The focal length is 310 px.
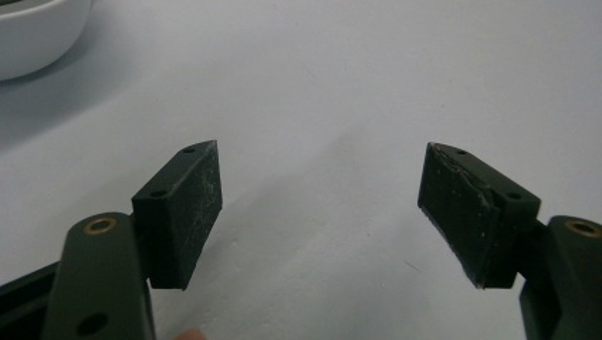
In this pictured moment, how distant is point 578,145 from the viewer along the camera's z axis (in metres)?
0.174

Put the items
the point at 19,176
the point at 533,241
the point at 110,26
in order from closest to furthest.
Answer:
the point at 533,241
the point at 19,176
the point at 110,26

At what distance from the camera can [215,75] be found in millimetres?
153

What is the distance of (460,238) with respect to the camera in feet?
0.279

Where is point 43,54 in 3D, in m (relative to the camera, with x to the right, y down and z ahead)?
(-0.107, -0.048, 0.128)

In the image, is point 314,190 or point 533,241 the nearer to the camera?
point 533,241

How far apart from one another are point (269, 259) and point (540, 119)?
0.174m

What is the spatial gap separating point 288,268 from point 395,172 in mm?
68

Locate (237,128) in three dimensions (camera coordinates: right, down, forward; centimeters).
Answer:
(-2.9, -1.9, 14.4)

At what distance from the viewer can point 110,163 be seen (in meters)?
0.129

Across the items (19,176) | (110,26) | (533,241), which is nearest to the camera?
(533,241)

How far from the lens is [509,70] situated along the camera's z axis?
18.8cm

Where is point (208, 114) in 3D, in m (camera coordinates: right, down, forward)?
(-0.043, -0.026, 0.144)

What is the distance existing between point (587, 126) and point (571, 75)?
3.8cm

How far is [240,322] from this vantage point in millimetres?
113

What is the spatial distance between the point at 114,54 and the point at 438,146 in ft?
0.499

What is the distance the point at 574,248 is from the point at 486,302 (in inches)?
3.30

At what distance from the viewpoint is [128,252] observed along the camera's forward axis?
0.063 m

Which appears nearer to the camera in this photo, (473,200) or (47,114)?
(473,200)

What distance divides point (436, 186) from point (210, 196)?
0.233 feet

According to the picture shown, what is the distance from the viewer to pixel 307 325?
117mm

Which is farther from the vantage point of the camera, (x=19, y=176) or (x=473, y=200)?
(x=19, y=176)

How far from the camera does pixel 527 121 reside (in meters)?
0.175
